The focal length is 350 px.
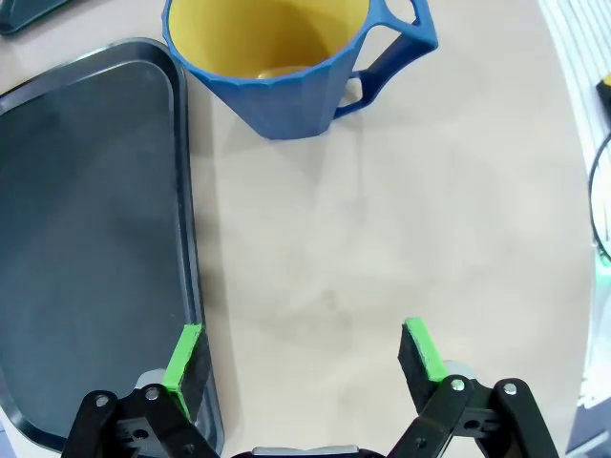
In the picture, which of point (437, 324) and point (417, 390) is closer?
point (417, 390)

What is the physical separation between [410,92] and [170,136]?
16.6cm

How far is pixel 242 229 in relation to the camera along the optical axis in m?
0.220

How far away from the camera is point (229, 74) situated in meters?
0.178

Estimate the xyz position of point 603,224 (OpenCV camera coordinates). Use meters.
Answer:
(0.391, -0.013, 0.330)

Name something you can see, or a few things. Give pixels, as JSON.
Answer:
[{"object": "mug", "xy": [287, 68]}]

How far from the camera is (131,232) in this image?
0.725 feet

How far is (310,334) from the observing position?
219 millimetres

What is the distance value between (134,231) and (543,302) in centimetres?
29.9

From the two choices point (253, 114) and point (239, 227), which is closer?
point (253, 114)

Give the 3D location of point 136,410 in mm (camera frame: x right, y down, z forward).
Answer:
(-51, 53, 86)

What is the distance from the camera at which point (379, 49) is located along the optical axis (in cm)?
21.3

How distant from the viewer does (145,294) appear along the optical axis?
0.221 meters

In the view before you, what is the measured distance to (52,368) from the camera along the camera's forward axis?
0.748 ft

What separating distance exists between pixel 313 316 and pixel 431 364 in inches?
4.73

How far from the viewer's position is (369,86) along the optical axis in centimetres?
18.6

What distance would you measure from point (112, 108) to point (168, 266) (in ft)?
0.423

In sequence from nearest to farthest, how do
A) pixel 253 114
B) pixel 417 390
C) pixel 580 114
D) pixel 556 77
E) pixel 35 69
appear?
pixel 417 390 → pixel 253 114 → pixel 556 77 → pixel 35 69 → pixel 580 114
